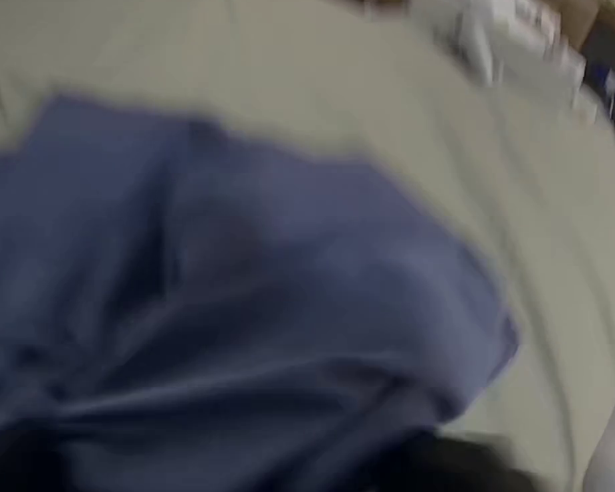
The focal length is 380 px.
How far from the camera would you say the spot at (491,39) is? Tell me briefly.
The scene depth at the spot at (491,39) is 18.0 inches.
Depth of the spot at (140,21) from the viewer? Use a full sentence.
The spot at (140,21) has a depth from the camera of 11.5 inches.
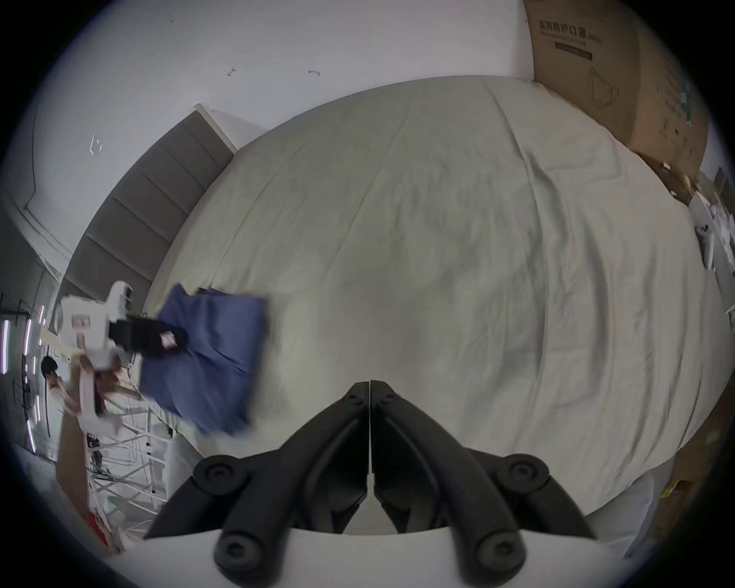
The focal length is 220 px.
How far from the camera would you say the spot at (307,373) is? Tell me briefly.
The scene depth at the spot at (307,373) is 7.8 inches.
Depth of the spot at (280,302) from the viewer? Use a full sentence.
The spot at (280,302) has a depth from the camera of 9.7 inches.
